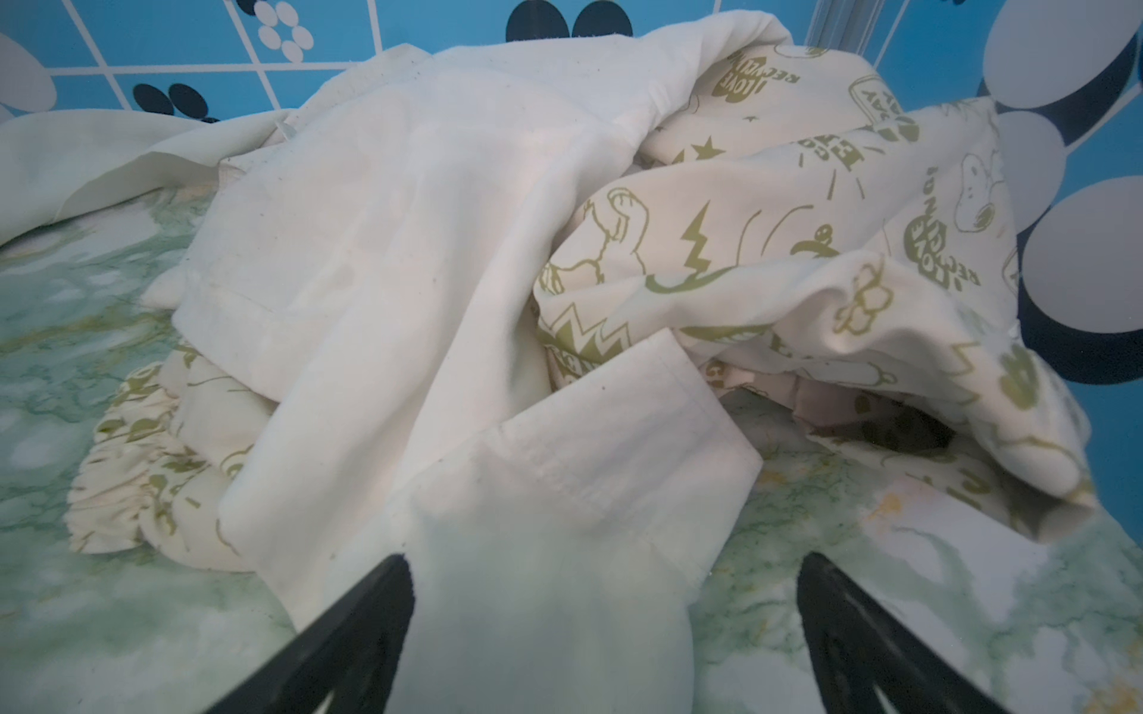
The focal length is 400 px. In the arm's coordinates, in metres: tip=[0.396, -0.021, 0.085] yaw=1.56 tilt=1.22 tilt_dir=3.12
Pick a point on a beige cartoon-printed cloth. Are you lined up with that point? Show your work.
Beige cartoon-printed cloth: pixel (180, 425)
Spot straight below the gripper: (588, 634)
Offset right in the image ≈ -0.162 m
Offset up in the image ≈ 0.058 m
Image right, in the arm's axes = (cos(yaw), sin(yaw)) = (cos(1.56), sin(1.56)) = (0.011, 1.000)
Image up, in the arm's axes = (-sin(yaw), cos(yaw)) = (-1.000, 0.011)
Move = offset right * image right + offset up * image up = -0.162 * (0.011, 1.000) + 0.058 * (-1.000, 0.011) = (-0.060, -0.161) m
New position = tip + move = (0.396, -0.021) + (-0.060, -0.161) = (0.336, -0.182) m
Length of the move = sqrt((-0.060)^2 + (-0.161)^2) = 0.172 m
Lined up (within 0.02 m)? 0.172 >= 0.02, so no
